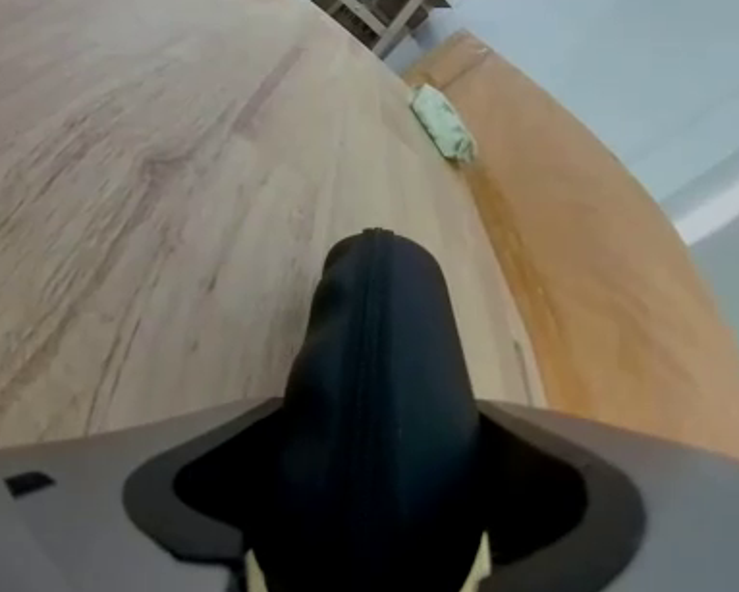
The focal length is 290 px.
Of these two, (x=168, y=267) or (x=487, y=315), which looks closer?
(x=168, y=267)

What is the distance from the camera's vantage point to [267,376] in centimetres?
12.7

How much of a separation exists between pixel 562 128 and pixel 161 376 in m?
0.700

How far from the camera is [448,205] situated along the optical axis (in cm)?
39.0

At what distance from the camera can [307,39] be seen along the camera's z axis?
0.316m

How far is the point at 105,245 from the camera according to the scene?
0.093 m

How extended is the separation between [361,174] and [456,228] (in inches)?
6.79

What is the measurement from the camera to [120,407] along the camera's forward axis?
82mm

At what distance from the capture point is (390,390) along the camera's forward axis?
101mm

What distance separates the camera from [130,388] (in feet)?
0.284

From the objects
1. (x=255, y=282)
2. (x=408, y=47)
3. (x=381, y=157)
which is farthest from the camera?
(x=408, y=47)

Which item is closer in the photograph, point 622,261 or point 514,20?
point 622,261

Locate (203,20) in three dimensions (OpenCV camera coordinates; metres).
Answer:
(-0.161, -0.256, 0.178)

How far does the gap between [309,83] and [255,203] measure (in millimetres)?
205

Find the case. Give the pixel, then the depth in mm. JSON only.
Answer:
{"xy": [371, 388], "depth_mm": 101}

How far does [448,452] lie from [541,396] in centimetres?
34.0

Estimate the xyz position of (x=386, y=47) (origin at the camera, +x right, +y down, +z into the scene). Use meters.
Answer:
(0.082, -1.147, 1.050)

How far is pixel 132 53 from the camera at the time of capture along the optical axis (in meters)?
0.119
